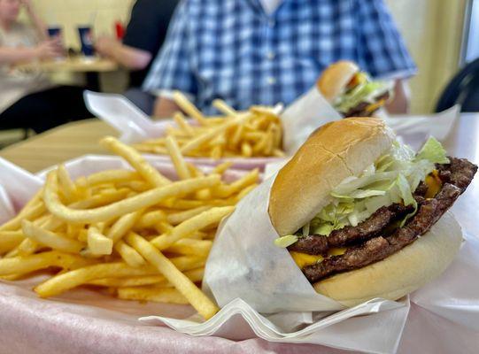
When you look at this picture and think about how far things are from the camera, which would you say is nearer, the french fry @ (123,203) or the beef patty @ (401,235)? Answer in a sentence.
Between the french fry @ (123,203) and the beef patty @ (401,235), the one that comes first in depth is the beef patty.
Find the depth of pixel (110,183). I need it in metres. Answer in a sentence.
Pixel (110,183) lies at roughly 0.437m from the camera.
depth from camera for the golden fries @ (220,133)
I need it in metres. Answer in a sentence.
The depth of the golden fries @ (220,133) is 0.555m.
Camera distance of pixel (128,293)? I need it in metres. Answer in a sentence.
The distance from the camera to pixel (128,293) is 0.388m.
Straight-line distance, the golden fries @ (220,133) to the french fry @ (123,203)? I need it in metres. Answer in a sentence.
A straight line from the golden fries @ (220,133) to the french fry @ (123,203) would be 0.187m long.
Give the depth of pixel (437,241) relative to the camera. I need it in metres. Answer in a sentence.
Pixel (437,241) sits 0.322m from the camera.
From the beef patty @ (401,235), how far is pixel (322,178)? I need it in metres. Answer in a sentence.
Measured point to point, the beef patty @ (401,235) and pixel (322,178) are 0.046m apart.
